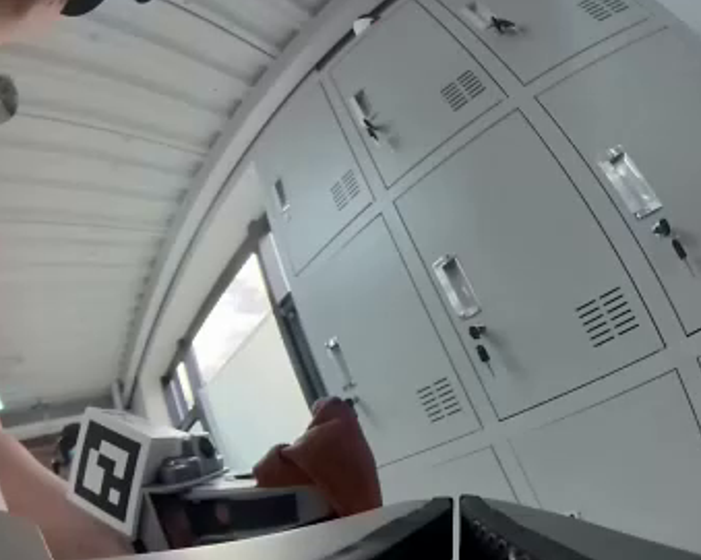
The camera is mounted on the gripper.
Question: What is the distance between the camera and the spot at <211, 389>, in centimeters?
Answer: approximately 291 cm

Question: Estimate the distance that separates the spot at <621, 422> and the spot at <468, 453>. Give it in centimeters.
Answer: approximately 24 cm

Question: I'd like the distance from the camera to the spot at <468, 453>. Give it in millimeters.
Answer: approximately 415 mm

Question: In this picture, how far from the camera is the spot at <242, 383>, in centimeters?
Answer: approximately 246 cm

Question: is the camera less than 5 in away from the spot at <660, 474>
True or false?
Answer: false

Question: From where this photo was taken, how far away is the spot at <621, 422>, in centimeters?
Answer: approximately 27 cm

